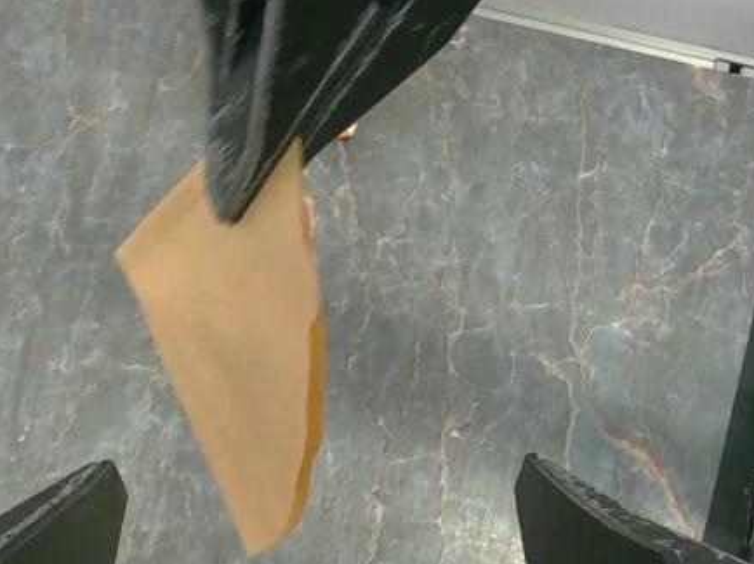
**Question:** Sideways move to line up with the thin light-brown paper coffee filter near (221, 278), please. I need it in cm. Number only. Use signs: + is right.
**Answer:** -2.8

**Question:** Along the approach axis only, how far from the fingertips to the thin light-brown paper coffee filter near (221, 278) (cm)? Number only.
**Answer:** 7.9

